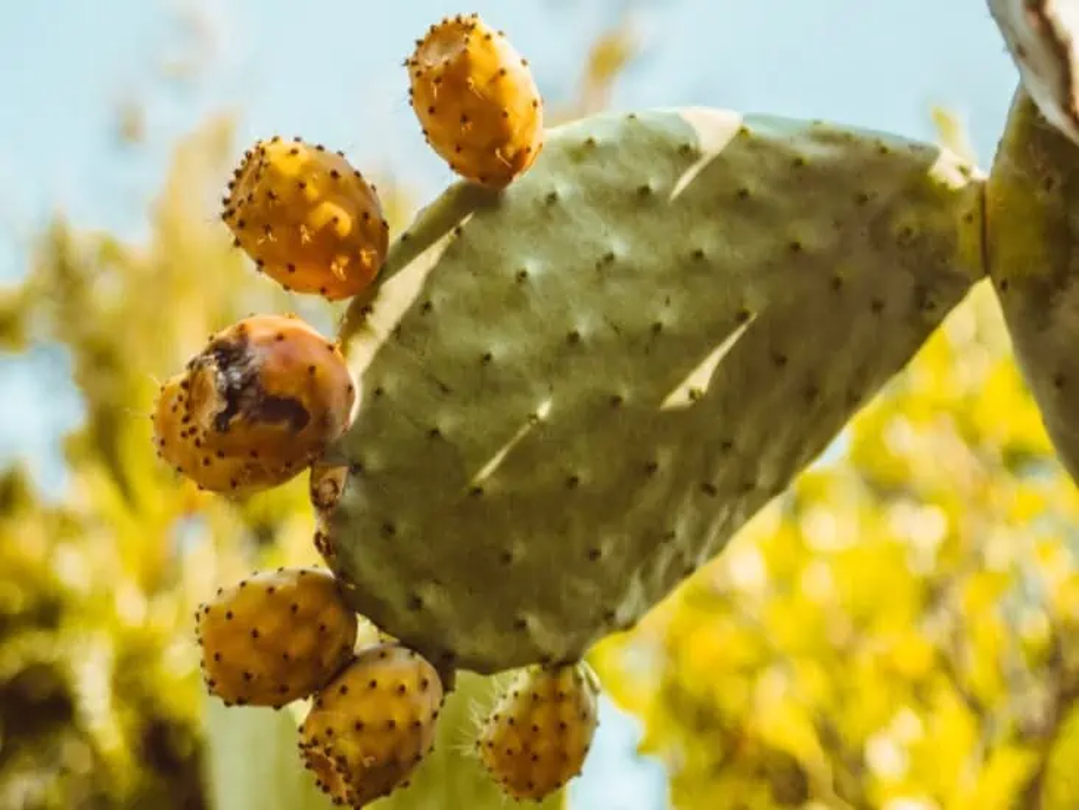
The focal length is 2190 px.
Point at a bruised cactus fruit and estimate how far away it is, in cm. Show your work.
Location: (254, 406)
Edge pixels: (164, 459), (341, 354)
Apparent span = sqrt((341 - 164)**2 + (459 - 354)**2) = 206 px
Real span ~ 7.0 cm
Depth = focal length * real span / apparent span = 2190 * 7.0 / 206 = 74.4 cm
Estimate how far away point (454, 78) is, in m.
0.779
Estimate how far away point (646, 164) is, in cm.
85.4
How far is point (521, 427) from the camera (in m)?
0.812
